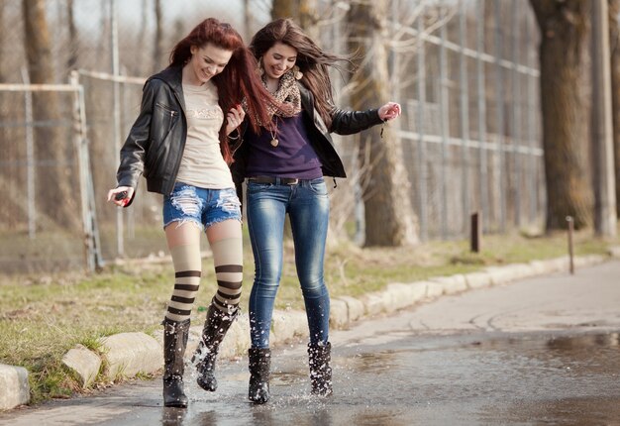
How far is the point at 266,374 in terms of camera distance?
11.1 metres

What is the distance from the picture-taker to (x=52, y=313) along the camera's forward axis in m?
16.2

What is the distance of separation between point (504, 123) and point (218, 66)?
3848cm

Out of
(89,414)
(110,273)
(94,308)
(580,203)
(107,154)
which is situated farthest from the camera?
(580,203)

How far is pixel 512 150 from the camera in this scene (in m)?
47.2

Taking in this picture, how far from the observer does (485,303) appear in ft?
69.6

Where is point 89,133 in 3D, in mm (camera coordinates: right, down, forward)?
(-3153, -1141, 33906)

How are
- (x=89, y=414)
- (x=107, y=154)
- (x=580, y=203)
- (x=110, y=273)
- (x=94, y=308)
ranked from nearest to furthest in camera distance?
(x=89, y=414) → (x=94, y=308) → (x=110, y=273) → (x=107, y=154) → (x=580, y=203)

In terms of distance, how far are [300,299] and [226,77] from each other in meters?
7.18

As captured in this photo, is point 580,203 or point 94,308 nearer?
point 94,308

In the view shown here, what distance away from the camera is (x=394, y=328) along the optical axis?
17.7 meters

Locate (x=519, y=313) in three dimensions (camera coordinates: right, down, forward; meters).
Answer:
(1.72, 0.82, 19.41)

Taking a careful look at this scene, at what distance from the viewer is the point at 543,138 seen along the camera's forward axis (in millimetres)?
41875

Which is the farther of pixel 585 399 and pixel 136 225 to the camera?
pixel 136 225

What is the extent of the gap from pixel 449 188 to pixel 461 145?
0.77 m

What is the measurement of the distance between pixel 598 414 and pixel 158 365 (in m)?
3.76

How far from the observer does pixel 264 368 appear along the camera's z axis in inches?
437

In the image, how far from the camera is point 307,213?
11.4 meters

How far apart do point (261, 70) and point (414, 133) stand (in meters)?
24.3

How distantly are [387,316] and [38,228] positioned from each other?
1931cm

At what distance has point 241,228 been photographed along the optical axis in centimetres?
1117

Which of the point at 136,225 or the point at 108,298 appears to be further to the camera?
the point at 136,225

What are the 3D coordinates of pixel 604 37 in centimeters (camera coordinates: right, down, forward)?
(464, -277, 3734)
